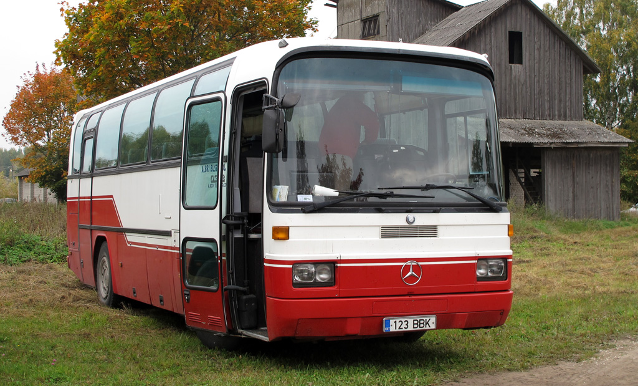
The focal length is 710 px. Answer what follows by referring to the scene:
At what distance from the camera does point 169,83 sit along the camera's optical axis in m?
9.24

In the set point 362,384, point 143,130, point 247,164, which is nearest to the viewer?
point 362,384

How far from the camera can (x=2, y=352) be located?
25.1 ft

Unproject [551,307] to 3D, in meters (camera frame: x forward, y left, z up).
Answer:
(10.21, -3.33, -1.63)

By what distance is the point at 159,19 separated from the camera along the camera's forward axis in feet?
60.0

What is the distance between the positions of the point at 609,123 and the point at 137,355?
53.2 metres

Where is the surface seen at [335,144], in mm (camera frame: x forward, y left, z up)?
(6453, -150, 434)

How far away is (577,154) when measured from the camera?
28594 millimetres

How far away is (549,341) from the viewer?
26.4ft

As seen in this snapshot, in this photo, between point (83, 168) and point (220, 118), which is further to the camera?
point (83, 168)

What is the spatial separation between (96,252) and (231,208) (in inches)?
206

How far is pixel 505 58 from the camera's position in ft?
94.2

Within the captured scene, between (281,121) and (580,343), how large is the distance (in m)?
4.34

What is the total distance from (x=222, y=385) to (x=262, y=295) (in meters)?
1.14

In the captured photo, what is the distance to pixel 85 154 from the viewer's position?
12156 mm

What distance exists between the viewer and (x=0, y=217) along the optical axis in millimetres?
18672

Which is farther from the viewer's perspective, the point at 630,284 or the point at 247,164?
the point at 630,284

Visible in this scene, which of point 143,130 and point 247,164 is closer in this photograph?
point 247,164

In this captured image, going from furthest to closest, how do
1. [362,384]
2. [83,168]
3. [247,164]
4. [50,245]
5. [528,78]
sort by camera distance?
[528,78] > [50,245] > [83,168] > [247,164] > [362,384]

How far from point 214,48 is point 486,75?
13110 millimetres

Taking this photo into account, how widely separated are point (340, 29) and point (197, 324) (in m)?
29.1

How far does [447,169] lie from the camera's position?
6793mm

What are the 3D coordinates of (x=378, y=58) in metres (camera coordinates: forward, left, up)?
(6.77, -0.57, 1.28)
